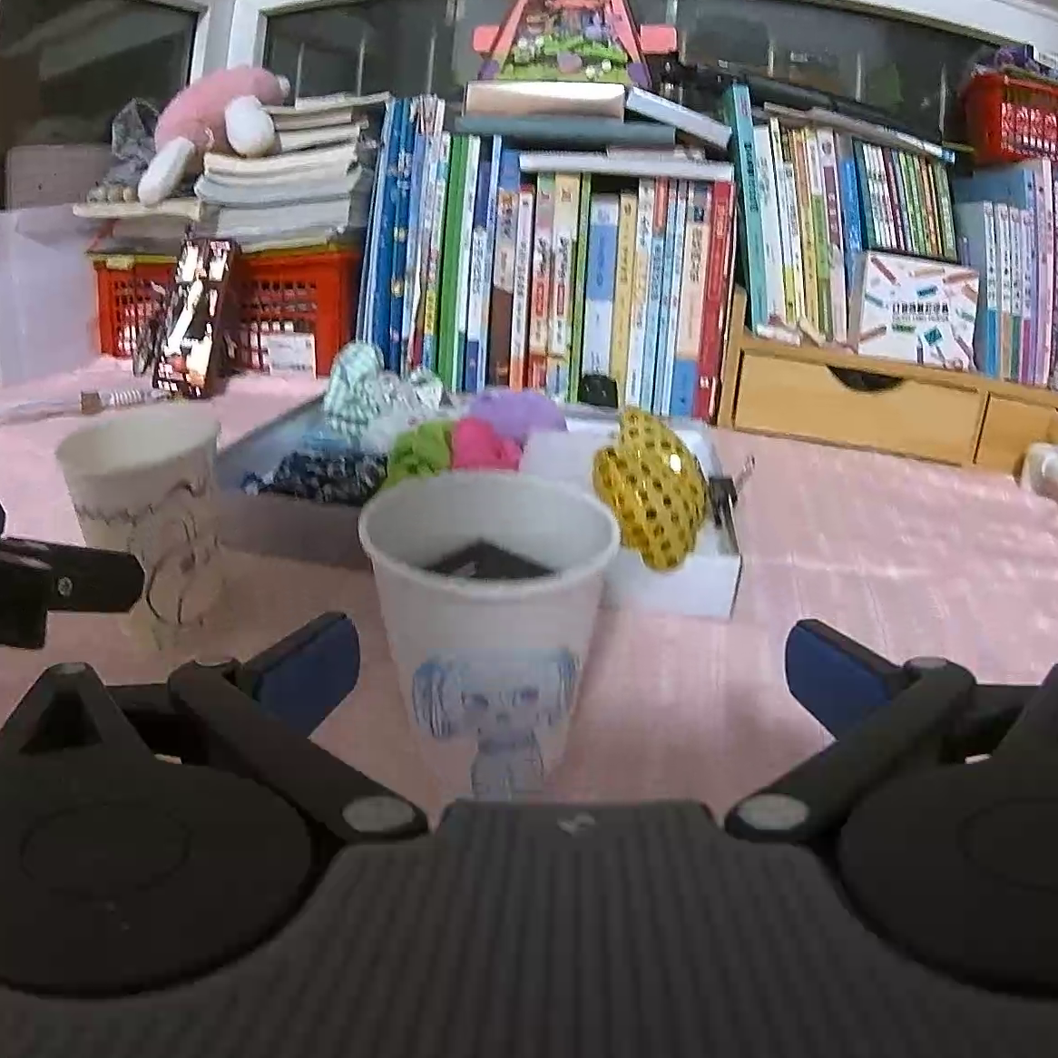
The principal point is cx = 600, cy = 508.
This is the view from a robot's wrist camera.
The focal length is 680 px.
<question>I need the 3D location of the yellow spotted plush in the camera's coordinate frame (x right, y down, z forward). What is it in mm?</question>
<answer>(33, 9, 317)</answer>
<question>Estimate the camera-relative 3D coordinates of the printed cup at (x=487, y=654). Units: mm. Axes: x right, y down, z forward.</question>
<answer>(-24, 52, 174)</answer>
